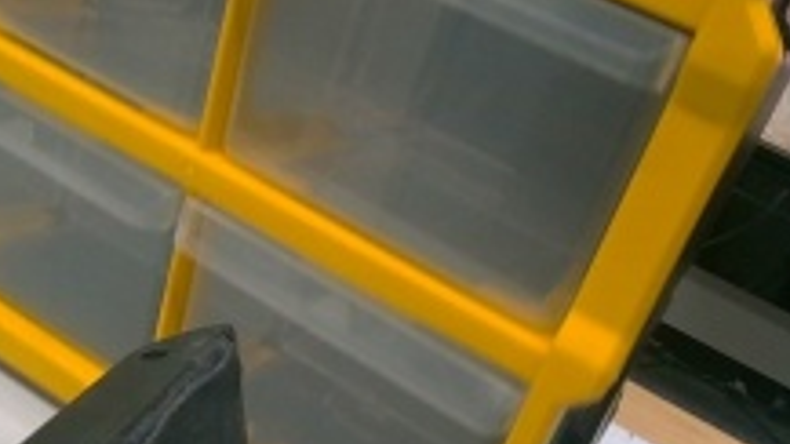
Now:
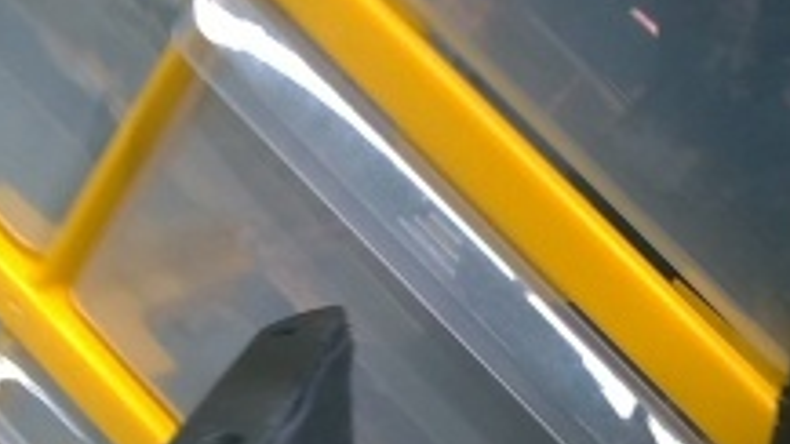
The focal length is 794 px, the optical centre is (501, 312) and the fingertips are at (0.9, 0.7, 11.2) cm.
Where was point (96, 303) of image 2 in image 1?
[244, 151]
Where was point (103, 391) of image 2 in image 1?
[268, 209]
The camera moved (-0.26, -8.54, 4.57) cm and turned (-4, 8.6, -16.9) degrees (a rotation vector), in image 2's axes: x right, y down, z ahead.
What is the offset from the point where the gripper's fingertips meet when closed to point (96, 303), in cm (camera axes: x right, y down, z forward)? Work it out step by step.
In image 1: (244, 151)
Lens distortion: small
Corrected for the turn = (244, 151) rotated by (4, -8.6, 16.9) degrees = (172, -10)
Shift in y = -10 − 303 = -313 px
Pixels from centre = -10 − 312 = -322 px
Depth = (focal length × move down − pixels from centre × move ahead) ÷ shift = (794 × (-8.54) − (-322) × 4.57) ÷ (-313) = (-6780.76 − (-1471.54)) ÷ (-313) = -5309.22 ÷ (-313) = 17.0 cm
Right of the camera = (x − centre x) × depth ÷ focal length = (96 − 501) × 17.0 ÷ 794 = -8.7 cm
Down from the camera = (y − centre y) × depth ÷ focal length = (303 − 312) × 17.0 ÷ 794 = -0.2 cm
From the fingertips = (right, down, depth) − fingertips = (-8.7, -0.2, 17.0) − (0.9, 0.7, 11.2) = (-9.6, -0.9, 5.8) cm
If I closed now, would that point be between the fingertips? no
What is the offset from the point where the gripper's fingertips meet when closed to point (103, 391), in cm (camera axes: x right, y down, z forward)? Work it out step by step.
In image 1: (268, 209)
Lens distortion: small
Corrected for the turn = (268, 209) rotated by (4, -8.6, 16.9) degrees = (181, 59)
Shift in y = 59 − 391 = -332 px
Pixels from centre = 59 − 312 = -253 px
Depth = (focal length × move down − pixels from centre × move ahead) ÷ shift = (794 × (-8.54) − (-253) × 4.57) ÷ (-332) = (-6780.76 − (-1156.21)) ÷ (-332) = -5624.55 ÷ (-332) = 16.9 cm
Right of the camera = (x − centre x) × depth ÷ focal length = (103 − 501) × 16.9 ÷ 794 = -8.5 cm
Down from the camera = (y − centre y) × depth ÷ focal length = (391 − 312) × 16.9 ÷ 794 = 1.7 cm
From the fingertips = (right, down, depth) − fingertips = (-8.5, 1.7, 16.9) − (0.9, 0.7, 11.2) = (-9.4, 1.0, 5.7) cm
If I closed now, would that point be between the fingertips? no
